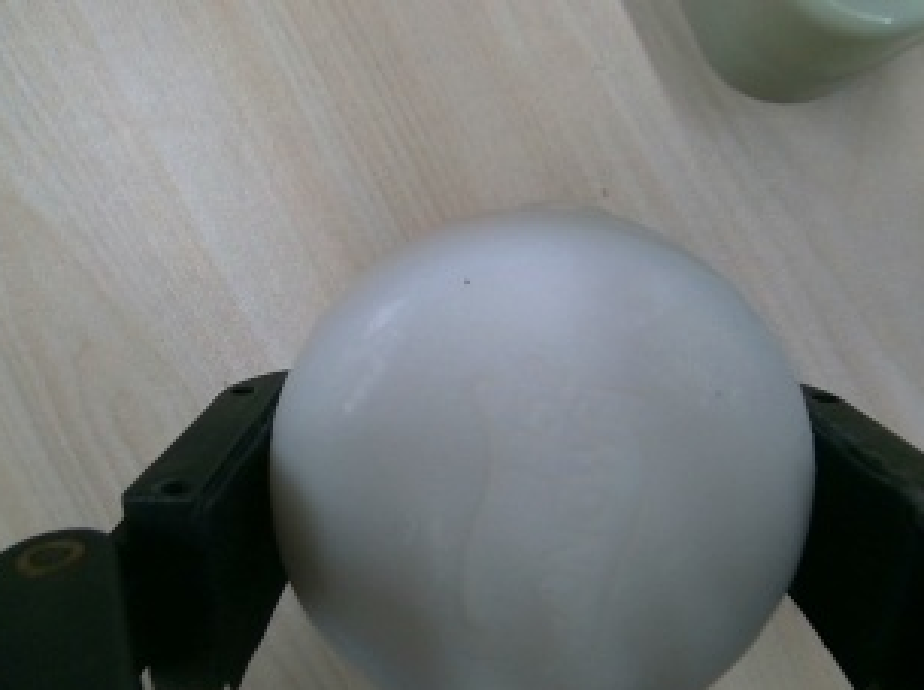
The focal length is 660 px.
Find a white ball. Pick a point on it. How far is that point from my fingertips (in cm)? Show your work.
Where the fingertips would meet: pixel (508, 401), depth ≈ 11.2 cm
White ball: pixel (543, 455), depth ≈ 6.6 cm
Ahead = object depth - fingertip depth = 6.6 - 11.2 = -4.6 cm
Right of the fingertips ≈ 0.0 cm
Down from the fingertips ≈ 0.3 cm
Total distance = √(ahead² + right² + down²) = √((-4.6)² + 0.0² + 0.3²) = 4.6 cm
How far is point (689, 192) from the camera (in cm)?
14.1
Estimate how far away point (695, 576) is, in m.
0.069
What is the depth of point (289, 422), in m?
0.074
